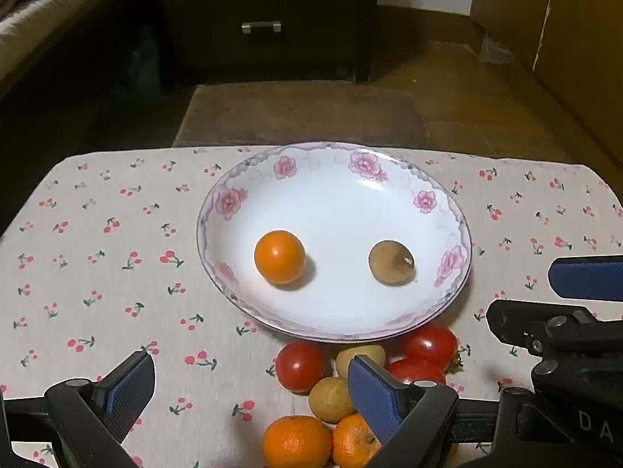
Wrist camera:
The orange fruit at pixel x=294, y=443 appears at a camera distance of 0.19 metres.
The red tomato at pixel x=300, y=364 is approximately 0.03 metres in width.
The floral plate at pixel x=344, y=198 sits 0.33 metres from the camera.
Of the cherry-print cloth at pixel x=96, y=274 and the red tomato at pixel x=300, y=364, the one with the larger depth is the cherry-print cloth.
